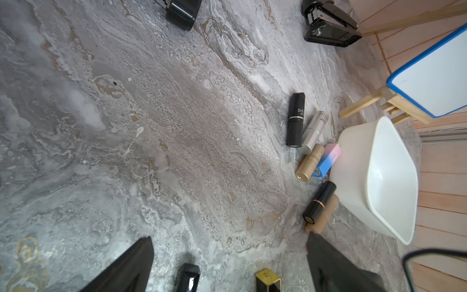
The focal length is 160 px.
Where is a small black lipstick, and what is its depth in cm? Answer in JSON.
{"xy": [297, 99], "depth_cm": 24.0}
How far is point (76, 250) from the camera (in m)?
0.123
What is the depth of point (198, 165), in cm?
17.4
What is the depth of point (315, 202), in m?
0.258
